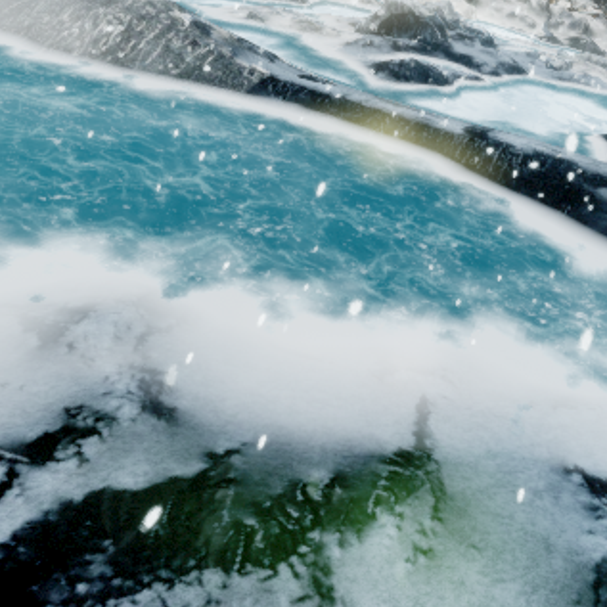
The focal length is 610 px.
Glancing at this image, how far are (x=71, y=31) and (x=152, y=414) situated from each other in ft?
28.1

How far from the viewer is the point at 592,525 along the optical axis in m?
3.89

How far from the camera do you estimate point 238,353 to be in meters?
5.11

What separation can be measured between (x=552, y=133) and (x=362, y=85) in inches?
165

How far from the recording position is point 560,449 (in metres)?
4.59

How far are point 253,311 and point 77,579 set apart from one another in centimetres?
287

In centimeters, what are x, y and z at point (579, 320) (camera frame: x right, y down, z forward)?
(307, 19, 647)

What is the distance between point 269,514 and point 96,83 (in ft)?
27.2

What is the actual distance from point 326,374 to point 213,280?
5.53 ft

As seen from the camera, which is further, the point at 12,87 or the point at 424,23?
the point at 424,23

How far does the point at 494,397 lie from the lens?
5027mm

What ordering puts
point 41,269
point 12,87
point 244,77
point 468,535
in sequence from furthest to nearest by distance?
1. point 244,77
2. point 12,87
3. point 41,269
4. point 468,535

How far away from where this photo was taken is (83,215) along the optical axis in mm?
6852

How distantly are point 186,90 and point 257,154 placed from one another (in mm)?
2072

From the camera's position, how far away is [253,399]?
15.3 feet

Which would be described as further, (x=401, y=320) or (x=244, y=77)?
(x=244, y=77)

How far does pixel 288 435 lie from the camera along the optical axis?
4365mm

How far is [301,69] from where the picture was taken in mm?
11902

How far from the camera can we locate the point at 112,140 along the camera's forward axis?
8.49 metres

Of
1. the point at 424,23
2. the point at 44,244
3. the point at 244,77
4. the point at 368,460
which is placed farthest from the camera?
the point at 424,23

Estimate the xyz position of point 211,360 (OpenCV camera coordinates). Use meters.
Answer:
(-0.67, 0.41, 4.96)

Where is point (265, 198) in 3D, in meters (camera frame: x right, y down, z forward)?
(-0.45, -1.37, 7.84)
